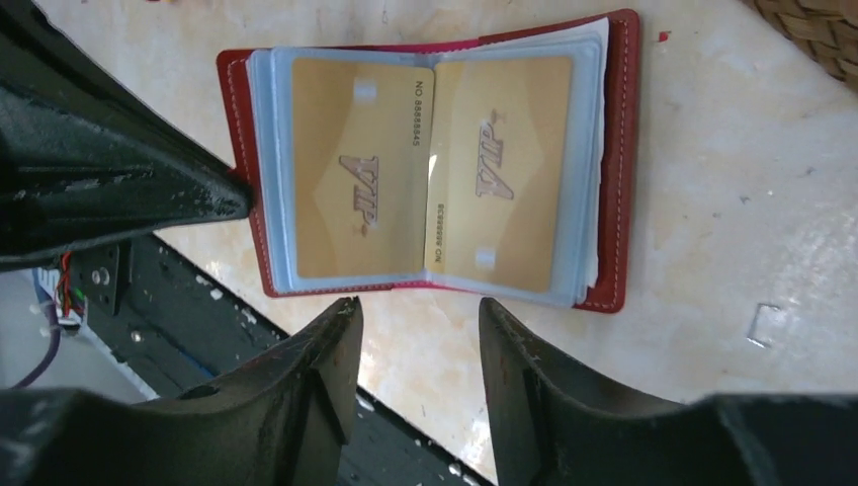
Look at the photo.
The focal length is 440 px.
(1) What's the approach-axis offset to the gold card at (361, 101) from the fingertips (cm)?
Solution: 6.7
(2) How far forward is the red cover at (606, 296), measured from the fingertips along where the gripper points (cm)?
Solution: 0.8
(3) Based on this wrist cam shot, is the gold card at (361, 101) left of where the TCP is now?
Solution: Yes.
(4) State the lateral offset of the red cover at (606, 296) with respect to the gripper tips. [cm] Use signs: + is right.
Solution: 6.8
